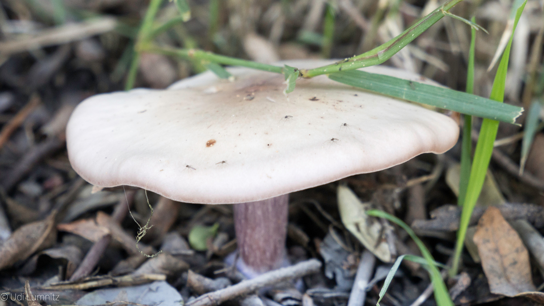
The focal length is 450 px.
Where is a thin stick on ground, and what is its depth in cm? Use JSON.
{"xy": [102, 242], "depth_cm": 12.8}
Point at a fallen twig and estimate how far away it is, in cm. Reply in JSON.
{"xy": [105, 281], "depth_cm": 11.6}
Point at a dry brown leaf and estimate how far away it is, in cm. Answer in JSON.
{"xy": [503, 255], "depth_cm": 11.4}
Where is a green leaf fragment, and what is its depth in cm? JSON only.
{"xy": [429, 94], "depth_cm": 10.6}
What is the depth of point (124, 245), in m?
0.130
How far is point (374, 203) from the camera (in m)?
0.132
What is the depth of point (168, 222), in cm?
14.2
